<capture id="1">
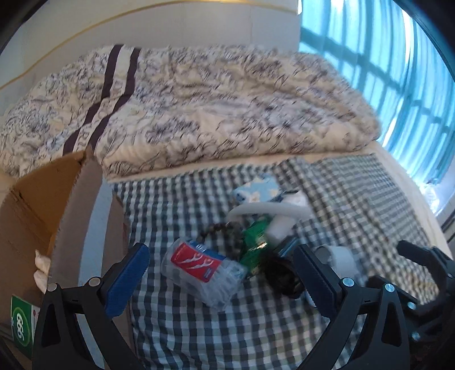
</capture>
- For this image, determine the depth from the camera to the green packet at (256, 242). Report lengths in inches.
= 8.4
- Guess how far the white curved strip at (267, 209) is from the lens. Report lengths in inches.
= 9.7
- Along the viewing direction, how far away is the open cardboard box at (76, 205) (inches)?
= 4.8
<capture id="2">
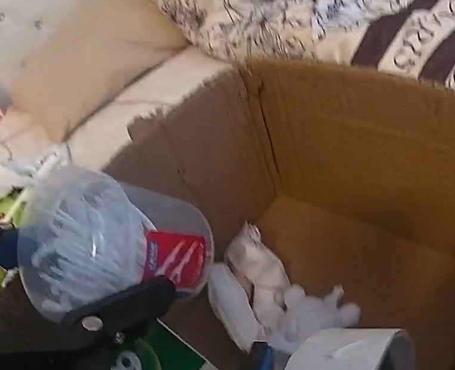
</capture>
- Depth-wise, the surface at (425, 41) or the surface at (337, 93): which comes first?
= surface at (337, 93)
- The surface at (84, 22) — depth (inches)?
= 29.3
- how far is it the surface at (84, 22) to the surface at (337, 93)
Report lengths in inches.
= 28.7
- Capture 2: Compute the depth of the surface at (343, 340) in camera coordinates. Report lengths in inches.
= 4.1
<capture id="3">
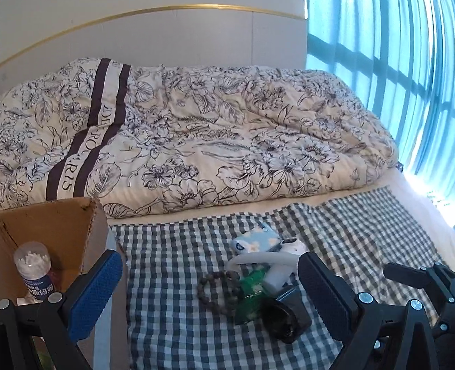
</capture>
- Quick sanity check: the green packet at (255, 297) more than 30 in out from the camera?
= No.
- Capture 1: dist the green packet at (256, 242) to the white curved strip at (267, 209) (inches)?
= 2.2
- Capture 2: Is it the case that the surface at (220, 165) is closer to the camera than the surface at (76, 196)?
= No.
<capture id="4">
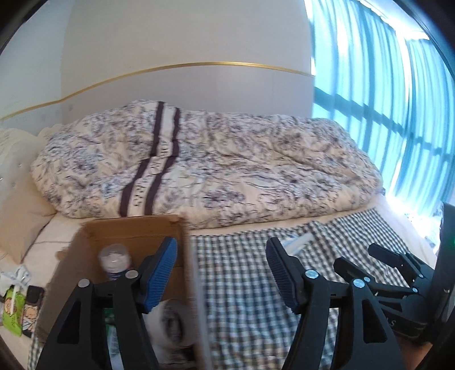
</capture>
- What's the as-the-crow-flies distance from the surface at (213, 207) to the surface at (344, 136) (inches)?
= 30.3
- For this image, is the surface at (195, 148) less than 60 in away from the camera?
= Yes.
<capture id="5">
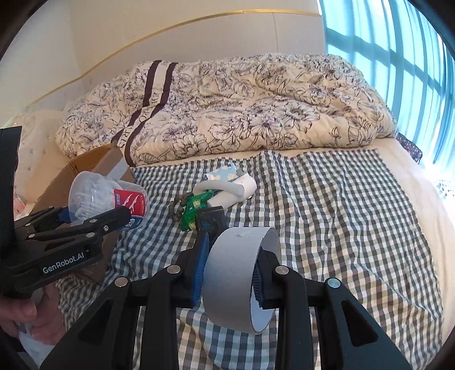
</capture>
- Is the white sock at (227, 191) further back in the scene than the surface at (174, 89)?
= No.
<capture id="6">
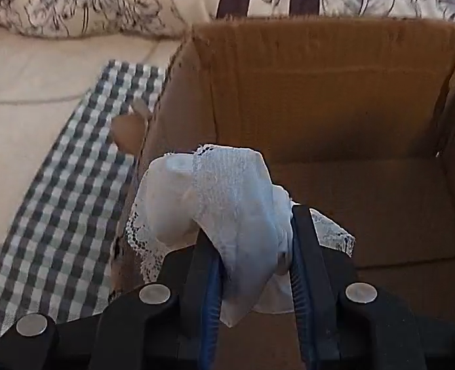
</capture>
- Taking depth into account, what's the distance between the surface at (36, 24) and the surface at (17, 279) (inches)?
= 14.9
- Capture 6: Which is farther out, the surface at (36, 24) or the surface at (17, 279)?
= surface at (36, 24)
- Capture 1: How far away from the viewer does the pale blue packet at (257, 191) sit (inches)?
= 11.4
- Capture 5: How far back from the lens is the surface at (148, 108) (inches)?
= 26.5
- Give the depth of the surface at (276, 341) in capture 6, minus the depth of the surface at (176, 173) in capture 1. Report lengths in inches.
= -3.4
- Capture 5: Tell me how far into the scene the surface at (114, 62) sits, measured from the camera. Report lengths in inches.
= 36.2
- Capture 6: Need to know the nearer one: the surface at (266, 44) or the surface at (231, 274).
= surface at (231, 274)
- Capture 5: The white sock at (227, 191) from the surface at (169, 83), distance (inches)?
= 28.8
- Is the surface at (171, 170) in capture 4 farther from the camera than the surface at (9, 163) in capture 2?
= Yes.
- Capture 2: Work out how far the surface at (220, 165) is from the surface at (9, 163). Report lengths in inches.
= 15.3
